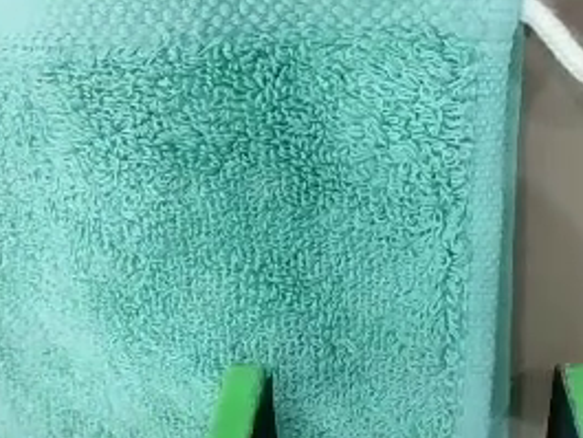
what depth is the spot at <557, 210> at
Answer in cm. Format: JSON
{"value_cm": 14.3}
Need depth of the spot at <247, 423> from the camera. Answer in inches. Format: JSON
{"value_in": 5.2}
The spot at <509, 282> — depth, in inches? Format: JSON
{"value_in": 5.7}
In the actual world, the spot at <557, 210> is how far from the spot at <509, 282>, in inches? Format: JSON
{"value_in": 0.6}
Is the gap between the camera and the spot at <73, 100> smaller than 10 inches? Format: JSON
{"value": true}
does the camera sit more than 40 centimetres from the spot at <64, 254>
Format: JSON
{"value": false}
